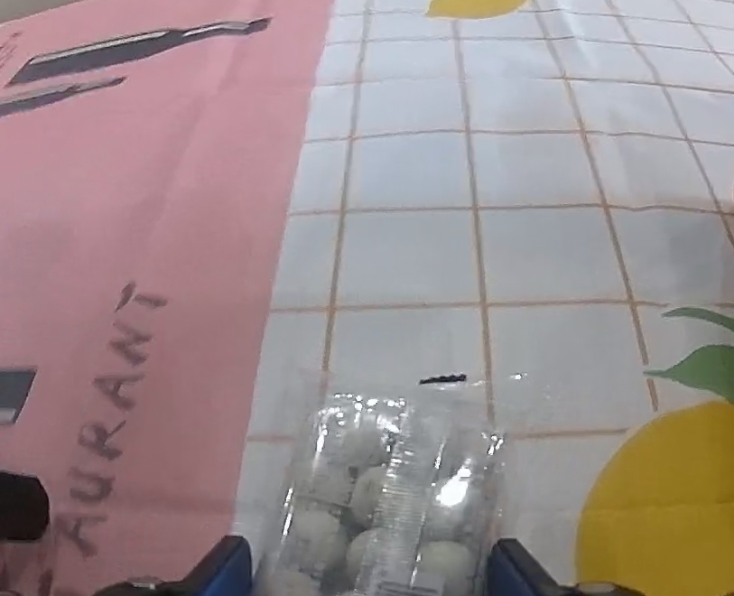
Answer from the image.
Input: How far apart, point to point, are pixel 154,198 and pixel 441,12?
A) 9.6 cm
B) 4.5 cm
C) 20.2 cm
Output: C
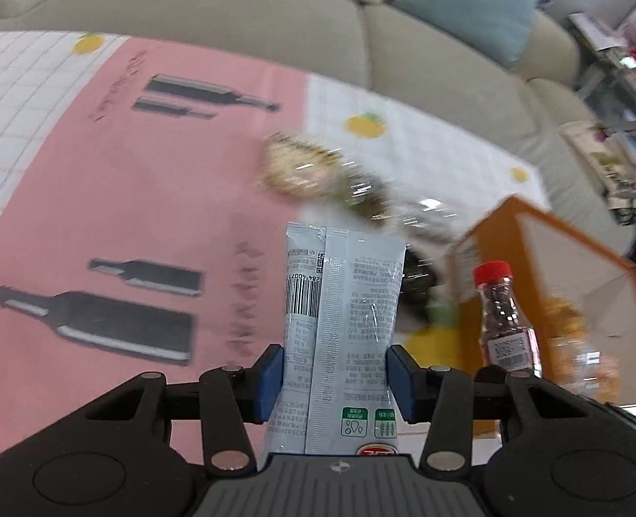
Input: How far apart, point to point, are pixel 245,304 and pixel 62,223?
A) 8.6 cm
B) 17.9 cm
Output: B
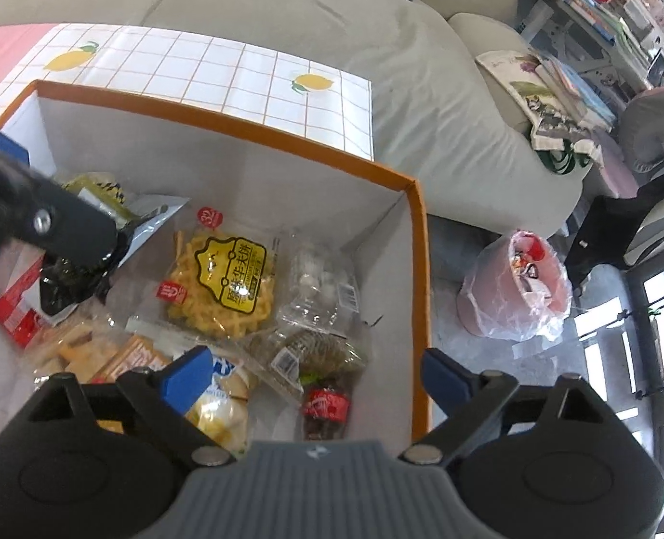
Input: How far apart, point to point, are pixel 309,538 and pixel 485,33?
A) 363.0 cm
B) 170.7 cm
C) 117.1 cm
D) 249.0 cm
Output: C
